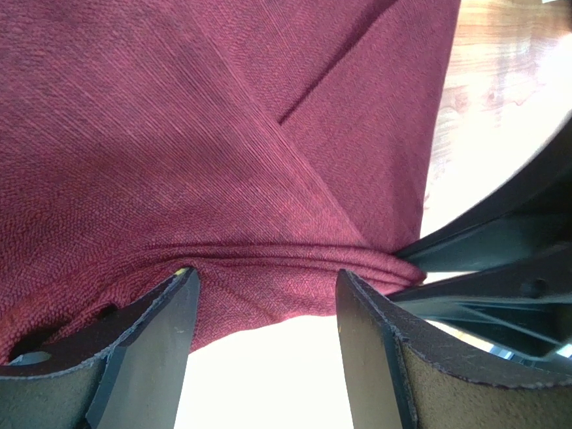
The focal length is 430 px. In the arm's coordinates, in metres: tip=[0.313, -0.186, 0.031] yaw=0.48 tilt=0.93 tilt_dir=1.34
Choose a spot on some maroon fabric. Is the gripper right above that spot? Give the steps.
Maroon fabric: at (104, 136)
Where the gripper would land: (226, 266)
Gap right in the image ≈ -0.043 m
Gap up in the image ≈ 0.049 m
Image right, in the arm's axes = (cos(yaw), sin(yaw)) = (cos(0.48), sin(0.48)) = (0.887, 0.462)
Image up, in the arm's axes = (-sin(yaw), cos(yaw)) = (-0.462, 0.887)
Move = gap right × image right + gap up × image up = -0.043 × (0.887, 0.462) + 0.049 × (-0.462, 0.887) = (-0.061, 0.024) m
Target = tip + move = (0.313, -0.186) + (-0.061, 0.024) = (0.252, -0.162) m
Length of the move = √((-0.061)² + 0.024²) = 0.066 m
Lined up (within 0.02 m)? 0.066 ≥ 0.02, so no
